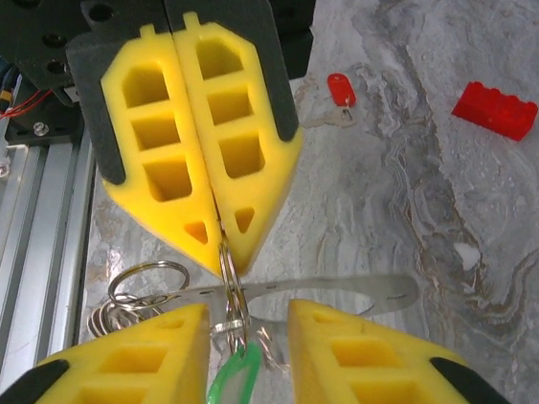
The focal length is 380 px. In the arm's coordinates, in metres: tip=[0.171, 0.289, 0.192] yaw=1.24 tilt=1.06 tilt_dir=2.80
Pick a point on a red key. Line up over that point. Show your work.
Red key: at (340, 89)
Spot straight below the gripper: (246, 395)
Error right in the picture ≈ 0.099 m
Error up in the picture ≈ 0.270 m
Picture right, in the arm's axes = (cos(yaw), sin(yaw)) = (cos(1.24), sin(1.24)) = (0.325, 0.946)
Picture up, in the arm's axes = (-sin(yaw), cos(yaw)) = (-0.946, 0.325)
Move = error right × picture right + error up × picture up = 0.099 × (0.325, 0.946) + 0.270 × (-0.946, 0.325) = (-0.223, 0.181) m
Goal = tip + move = (0.171, 0.289) + (-0.223, 0.181) = (-0.052, 0.470) m
Distance to move = √((-0.223)² + 0.181²) = 0.287 m
Lined up to begin with (within 0.02 m)? 0.287 ≥ 0.02, so no
